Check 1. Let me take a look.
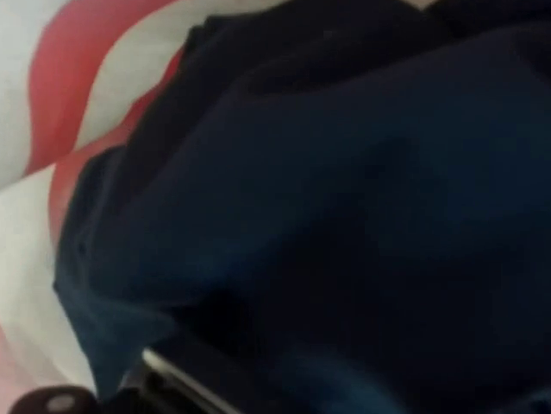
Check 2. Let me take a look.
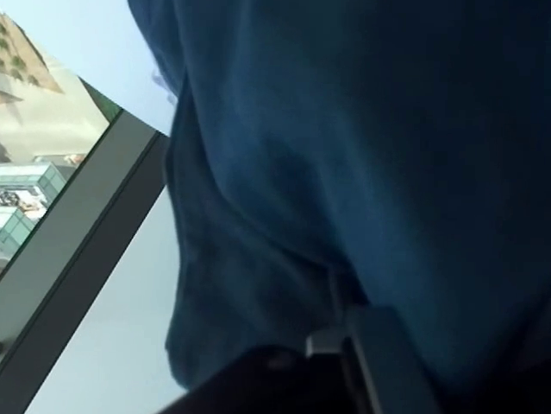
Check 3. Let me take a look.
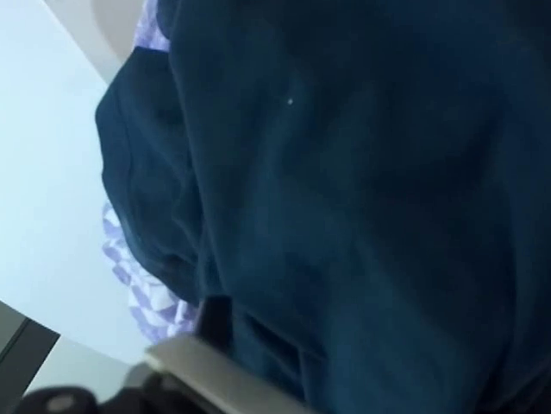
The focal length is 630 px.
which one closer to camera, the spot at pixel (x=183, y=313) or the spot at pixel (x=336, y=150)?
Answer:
I'd say the spot at pixel (x=336, y=150).
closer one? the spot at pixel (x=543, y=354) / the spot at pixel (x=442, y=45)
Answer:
That would be the spot at pixel (x=543, y=354).
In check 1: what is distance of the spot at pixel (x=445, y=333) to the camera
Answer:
The depth is 4.3 inches.
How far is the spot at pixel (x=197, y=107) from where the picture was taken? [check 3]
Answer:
It's roughly 8.1 inches from the lens.
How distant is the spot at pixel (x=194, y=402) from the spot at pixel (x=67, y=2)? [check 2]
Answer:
~26.3 inches
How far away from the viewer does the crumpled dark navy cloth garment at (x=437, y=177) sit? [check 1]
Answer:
It's 4.2 inches away.
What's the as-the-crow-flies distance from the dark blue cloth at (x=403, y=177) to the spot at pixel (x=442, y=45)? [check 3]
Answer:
My estimate is 1.6 inches.
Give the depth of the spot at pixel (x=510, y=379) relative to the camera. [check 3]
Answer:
I'd estimate 6.4 inches.
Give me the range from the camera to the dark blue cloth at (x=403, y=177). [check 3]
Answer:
Around 7.0 inches.
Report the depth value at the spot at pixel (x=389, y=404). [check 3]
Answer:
About 6.8 inches from the camera.
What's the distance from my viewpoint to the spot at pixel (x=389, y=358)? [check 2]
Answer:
Roughly 4.4 inches from the viewpoint.
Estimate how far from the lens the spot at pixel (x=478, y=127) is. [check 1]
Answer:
The spot at pixel (x=478, y=127) sits about 4.0 inches away.
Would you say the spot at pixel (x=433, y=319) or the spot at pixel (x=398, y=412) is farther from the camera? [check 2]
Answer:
The spot at pixel (x=433, y=319) is further away.
